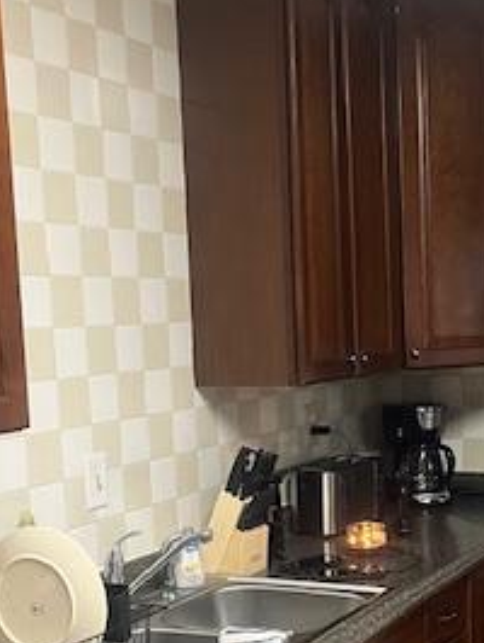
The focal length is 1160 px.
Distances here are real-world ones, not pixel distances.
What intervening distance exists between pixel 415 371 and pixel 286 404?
19.8 inches

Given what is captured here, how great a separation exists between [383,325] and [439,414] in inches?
22.8

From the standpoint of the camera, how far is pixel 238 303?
2828mm

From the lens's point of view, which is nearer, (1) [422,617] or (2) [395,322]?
(1) [422,617]

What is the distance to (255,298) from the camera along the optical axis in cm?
281

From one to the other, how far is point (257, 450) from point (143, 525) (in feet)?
1.25

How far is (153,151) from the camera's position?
2.78 metres

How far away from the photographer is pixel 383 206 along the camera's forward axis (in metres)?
3.25

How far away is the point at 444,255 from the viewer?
130 inches

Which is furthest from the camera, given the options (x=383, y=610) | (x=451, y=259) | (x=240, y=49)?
(x=451, y=259)

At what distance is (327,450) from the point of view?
348cm

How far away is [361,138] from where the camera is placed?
10.3 feet

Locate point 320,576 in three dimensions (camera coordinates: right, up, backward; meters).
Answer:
(0.18, -0.59, -2.62)

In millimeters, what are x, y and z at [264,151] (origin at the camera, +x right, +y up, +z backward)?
(57, 394, -2786)

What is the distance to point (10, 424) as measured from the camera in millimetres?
1855

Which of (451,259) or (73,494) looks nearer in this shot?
(73,494)

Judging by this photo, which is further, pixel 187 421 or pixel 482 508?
pixel 482 508

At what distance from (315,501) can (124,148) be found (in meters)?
1.02

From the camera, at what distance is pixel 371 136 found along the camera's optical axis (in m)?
3.20

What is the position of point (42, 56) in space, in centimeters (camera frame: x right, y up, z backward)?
(-39, 52, -244)

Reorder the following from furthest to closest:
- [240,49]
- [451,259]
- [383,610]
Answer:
[451,259] → [240,49] → [383,610]

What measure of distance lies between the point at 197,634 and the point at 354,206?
130 centimetres

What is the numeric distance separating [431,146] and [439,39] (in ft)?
0.97
